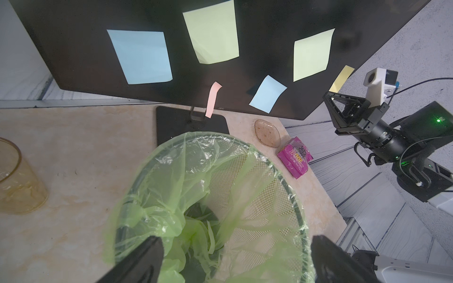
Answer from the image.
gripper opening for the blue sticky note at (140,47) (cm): 7.6
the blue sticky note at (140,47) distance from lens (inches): 9.6
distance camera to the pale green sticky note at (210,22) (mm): 235
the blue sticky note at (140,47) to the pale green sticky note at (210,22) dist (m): 0.112
